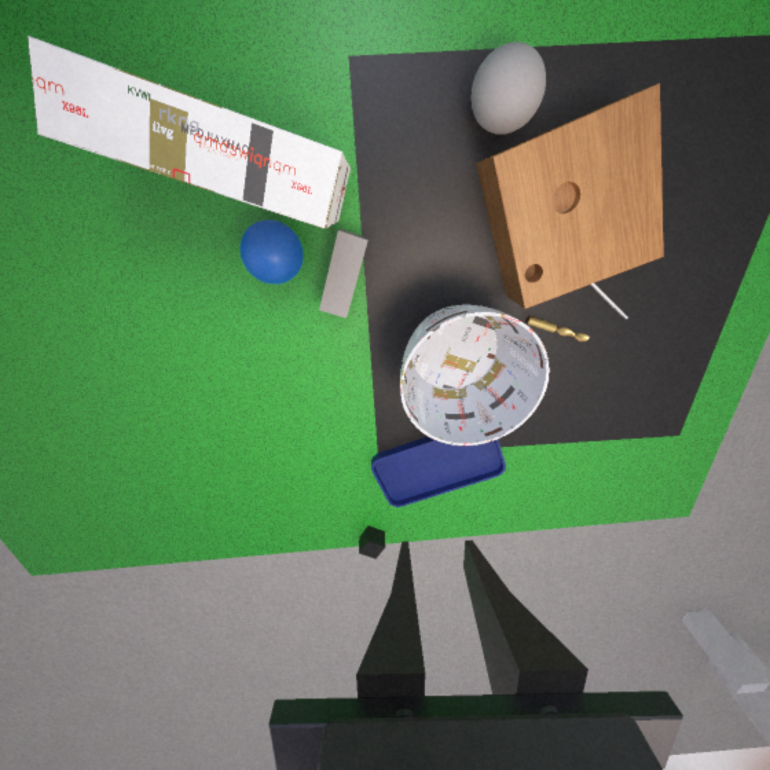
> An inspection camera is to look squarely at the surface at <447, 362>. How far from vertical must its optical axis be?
0 deg
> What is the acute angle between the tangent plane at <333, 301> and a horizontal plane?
0 deg
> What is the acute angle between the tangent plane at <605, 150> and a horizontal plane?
0 deg
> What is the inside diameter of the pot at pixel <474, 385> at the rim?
0.13 meters
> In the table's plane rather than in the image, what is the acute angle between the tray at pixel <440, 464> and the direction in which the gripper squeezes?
20 deg
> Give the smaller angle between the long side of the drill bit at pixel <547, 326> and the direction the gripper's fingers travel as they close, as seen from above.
19 deg
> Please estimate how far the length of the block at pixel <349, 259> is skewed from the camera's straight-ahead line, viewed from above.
22 deg
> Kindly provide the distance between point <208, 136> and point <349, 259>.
0.15 meters
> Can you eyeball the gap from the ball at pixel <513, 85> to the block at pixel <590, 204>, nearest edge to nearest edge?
0.01 meters
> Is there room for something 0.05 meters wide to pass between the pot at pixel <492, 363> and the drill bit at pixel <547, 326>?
no
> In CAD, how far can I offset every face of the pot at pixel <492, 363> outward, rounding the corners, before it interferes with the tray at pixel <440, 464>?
0.05 meters
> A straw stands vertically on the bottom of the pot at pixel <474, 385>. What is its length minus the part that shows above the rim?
0.09 meters
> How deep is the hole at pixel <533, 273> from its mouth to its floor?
0.02 meters
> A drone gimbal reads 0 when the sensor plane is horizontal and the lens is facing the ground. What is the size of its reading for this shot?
27 deg
